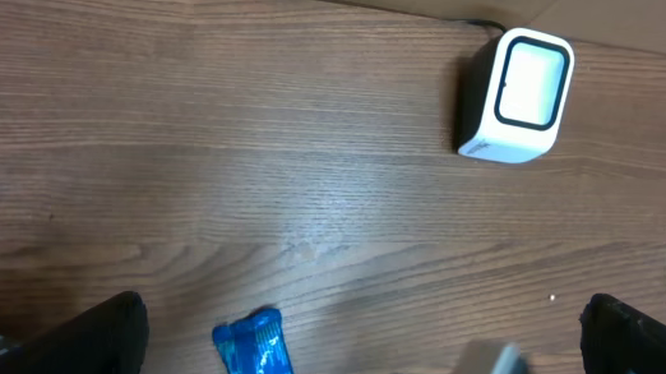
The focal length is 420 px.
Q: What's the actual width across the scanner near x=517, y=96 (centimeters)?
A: around 11.6 centimeters
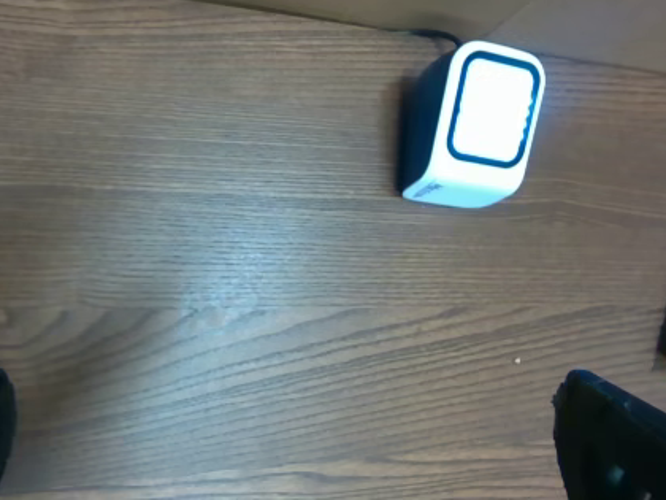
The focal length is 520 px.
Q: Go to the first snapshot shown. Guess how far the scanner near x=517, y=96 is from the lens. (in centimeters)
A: around 40.3 centimeters
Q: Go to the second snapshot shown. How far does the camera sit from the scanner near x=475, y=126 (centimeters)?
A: around 40.4 centimeters
